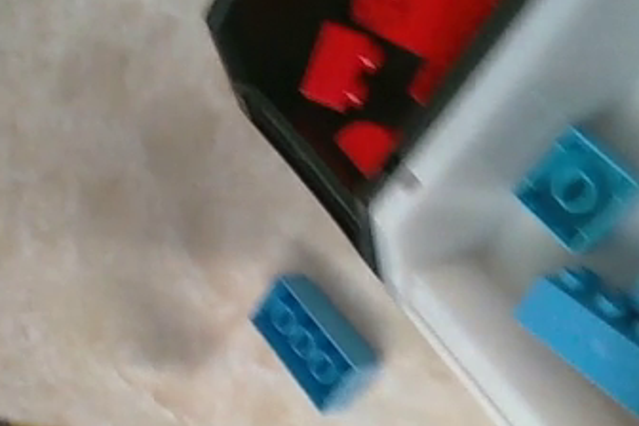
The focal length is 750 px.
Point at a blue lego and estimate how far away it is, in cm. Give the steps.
Location: (634, 356)
Edge pixels: (589, 379), (637, 310)
Size in the image = sqrt((637 - 589)^2 + (379 - 310)^2) = 84 px
True size: about 2.8 cm
Depth = focal length * true size / size in the image = 750 * 2.8 / 84 = 25.0 cm
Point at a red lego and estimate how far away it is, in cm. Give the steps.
Location: (347, 56)
Edge pixels: (324, 106), (357, 31)
Size in the image = sqrt((357 - 324)^2 + (106 - 31)^2) = 82 px
True size: about 3.3 cm
Depth = focal length * true size / size in the image = 750 * 3.3 / 82 = 30.2 cm
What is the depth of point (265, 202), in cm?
40.1
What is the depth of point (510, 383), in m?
0.263
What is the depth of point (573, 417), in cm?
25.8
